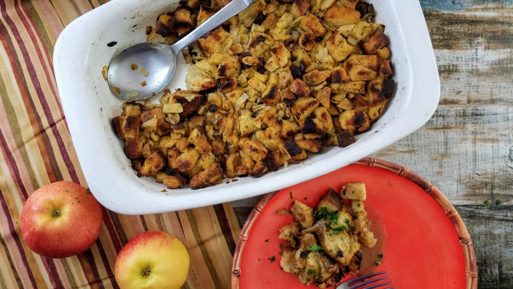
depth of the toasted bread cube at (338, 245)
In cm, please. Digits only. 54.6
Find the depth of point (184, 12). In cm, please. Digits only. 51.8
What's the camera's distance to the baked bread stuffing at (326, 236), in cm? Digits only. 54.9
From the camera, how far is the silver fork tine at (367, 282), in cm? Digits only. 56.8
